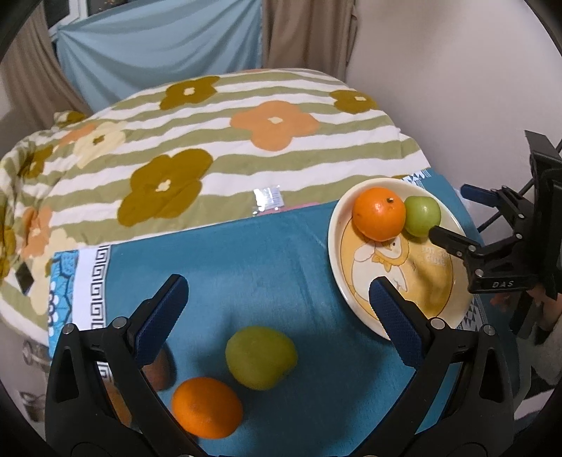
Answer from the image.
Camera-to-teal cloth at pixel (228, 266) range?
approx. 8.4in
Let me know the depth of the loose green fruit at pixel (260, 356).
approx. 5.0in
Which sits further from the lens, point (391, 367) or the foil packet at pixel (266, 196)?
the foil packet at pixel (266, 196)
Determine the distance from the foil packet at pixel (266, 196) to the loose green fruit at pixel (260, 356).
approx. 15.9in
